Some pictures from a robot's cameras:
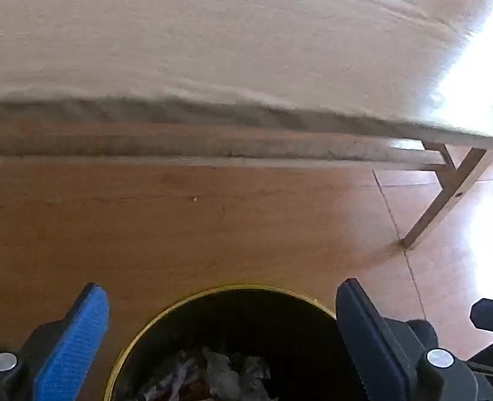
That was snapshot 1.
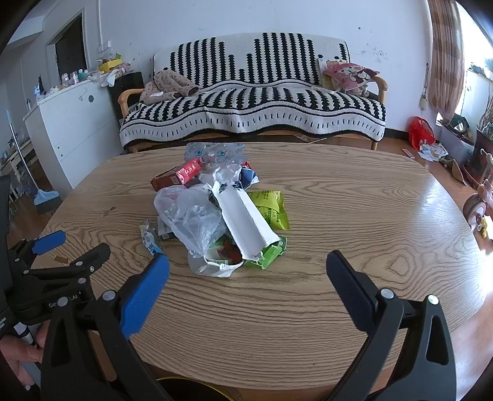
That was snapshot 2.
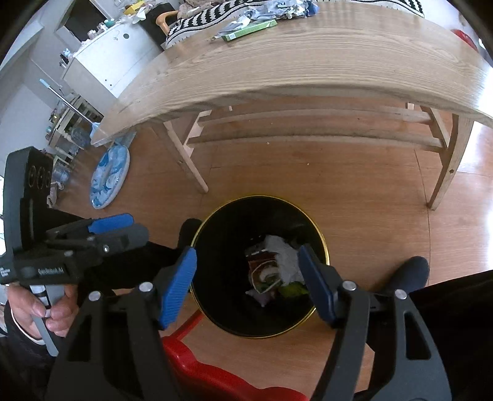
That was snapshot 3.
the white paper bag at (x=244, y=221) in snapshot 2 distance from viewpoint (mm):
229
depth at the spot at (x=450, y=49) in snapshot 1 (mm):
290
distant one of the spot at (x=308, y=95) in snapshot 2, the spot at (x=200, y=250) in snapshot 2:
spot at (x=308, y=95) in snapshot 2
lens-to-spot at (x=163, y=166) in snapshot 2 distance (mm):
476
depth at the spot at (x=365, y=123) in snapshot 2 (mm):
857
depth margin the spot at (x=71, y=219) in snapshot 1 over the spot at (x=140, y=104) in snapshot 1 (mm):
397
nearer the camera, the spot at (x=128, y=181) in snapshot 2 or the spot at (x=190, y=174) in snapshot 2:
spot at (x=190, y=174) in snapshot 2
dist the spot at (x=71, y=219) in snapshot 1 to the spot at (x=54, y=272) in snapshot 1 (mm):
94
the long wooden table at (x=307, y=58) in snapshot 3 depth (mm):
151
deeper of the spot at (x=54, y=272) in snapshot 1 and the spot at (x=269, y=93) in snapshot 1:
spot at (x=54, y=272) in snapshot 1
